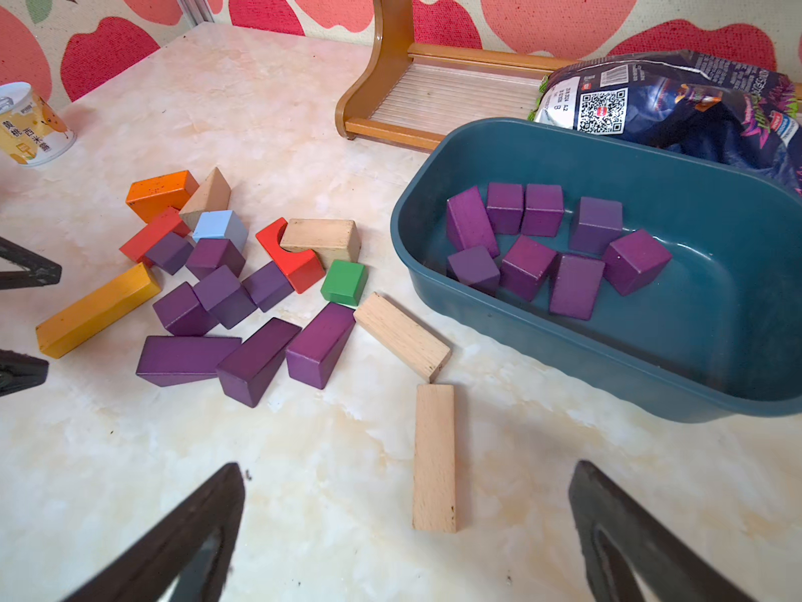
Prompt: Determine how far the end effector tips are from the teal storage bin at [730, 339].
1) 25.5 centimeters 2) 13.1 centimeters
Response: 1) 25.5 centimeters

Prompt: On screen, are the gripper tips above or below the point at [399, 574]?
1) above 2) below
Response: 1) above

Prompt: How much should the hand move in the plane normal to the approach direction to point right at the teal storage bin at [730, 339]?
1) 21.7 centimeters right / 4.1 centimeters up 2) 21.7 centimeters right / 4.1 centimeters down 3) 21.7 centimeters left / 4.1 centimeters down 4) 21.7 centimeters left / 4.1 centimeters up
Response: 2) 21.7 centimeters right / 4.1 centimeters down

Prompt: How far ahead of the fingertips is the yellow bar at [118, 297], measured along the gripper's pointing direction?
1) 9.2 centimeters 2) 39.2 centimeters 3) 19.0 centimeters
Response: 3) 19.0 centimeters

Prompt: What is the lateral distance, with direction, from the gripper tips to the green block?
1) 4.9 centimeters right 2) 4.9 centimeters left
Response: 2) 4.9 centimeters left

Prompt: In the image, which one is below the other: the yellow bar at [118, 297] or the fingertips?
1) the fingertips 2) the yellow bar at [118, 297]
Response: 1) the fingertips

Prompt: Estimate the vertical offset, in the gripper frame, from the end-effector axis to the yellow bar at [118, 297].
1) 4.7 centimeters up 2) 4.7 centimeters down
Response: 2) 4.7 centimeters down

